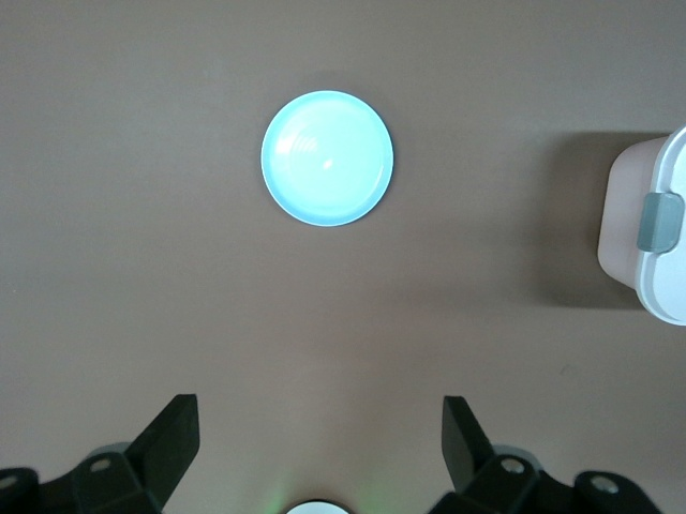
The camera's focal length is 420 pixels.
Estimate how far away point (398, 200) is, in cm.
60.6
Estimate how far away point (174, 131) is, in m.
0.60
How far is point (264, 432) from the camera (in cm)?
69.1
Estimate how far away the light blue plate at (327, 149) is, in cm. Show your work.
Actual size ≈ 18.5 cm
Edge pixels: (327, 91), (327, 226)
Size in the image = 226 - 91 = 135 px
Depth = focal length × actual size / size in the image = 420 × 18.5 / 135 = 57.6 cm
